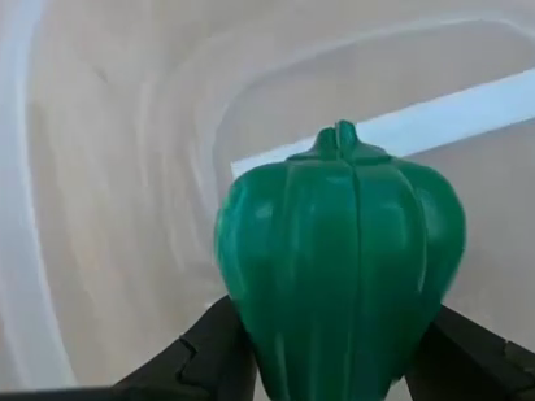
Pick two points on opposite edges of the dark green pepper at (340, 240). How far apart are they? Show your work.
Actual size ≈ 5.1 cm
Opposite edges: (261, 381), (389, 155)
Size in the image = √((389 − 261)² + (381 − 155)²) = 260 px
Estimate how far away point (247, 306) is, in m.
0.078
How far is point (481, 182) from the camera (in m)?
0.115
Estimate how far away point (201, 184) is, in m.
0.120
